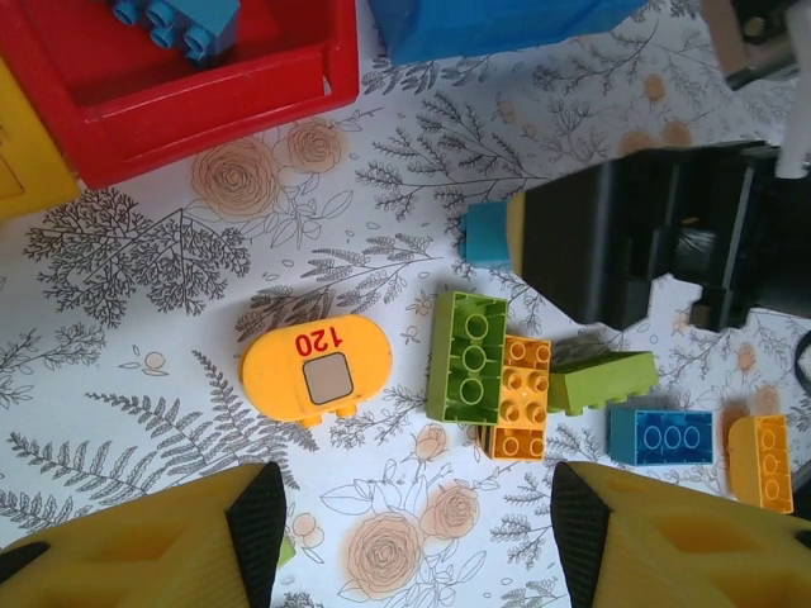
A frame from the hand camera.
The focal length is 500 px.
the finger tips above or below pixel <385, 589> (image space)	above
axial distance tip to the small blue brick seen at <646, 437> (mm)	158
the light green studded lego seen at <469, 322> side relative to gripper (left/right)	right
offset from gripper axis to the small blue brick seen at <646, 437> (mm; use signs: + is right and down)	138, 125
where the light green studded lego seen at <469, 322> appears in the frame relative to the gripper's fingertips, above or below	above
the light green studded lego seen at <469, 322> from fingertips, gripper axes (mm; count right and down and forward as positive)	28, 47, 156
